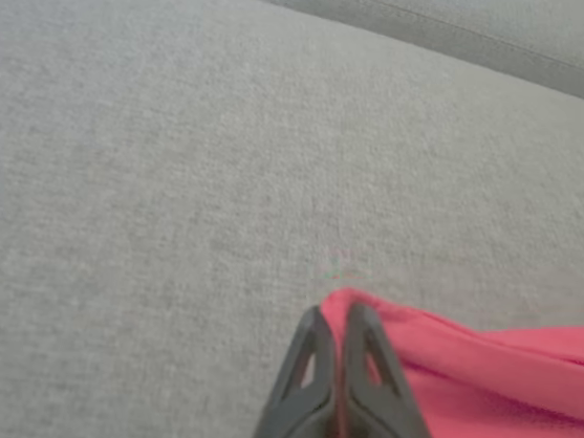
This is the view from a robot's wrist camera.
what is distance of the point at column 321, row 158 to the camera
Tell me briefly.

The point at column 321, row 158 is at a depth of 0.201 m.

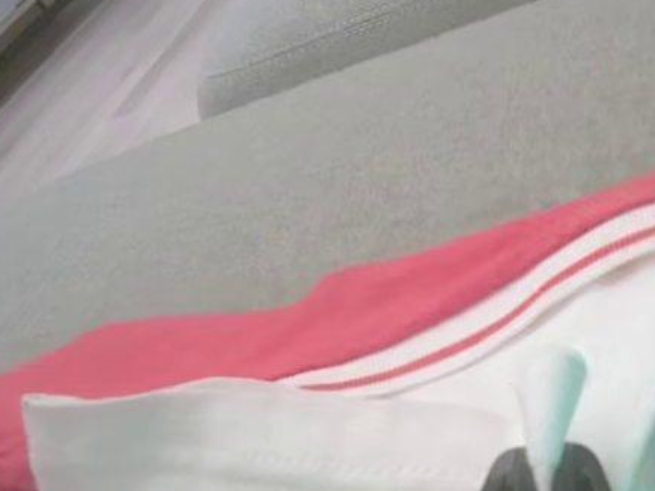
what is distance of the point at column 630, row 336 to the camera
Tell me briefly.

The point at column 630, row 336 is at a depth of 0.125 m.

